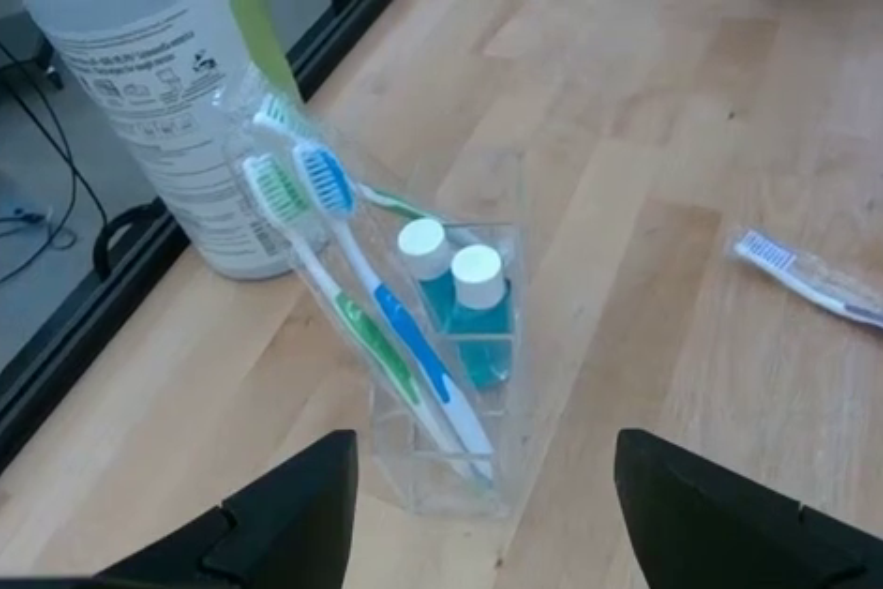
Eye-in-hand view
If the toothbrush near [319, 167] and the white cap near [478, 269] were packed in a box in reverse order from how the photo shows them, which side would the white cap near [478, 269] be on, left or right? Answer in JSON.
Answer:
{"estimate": "left"}
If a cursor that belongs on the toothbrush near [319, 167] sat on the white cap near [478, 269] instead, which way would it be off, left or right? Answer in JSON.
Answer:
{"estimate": "right"}
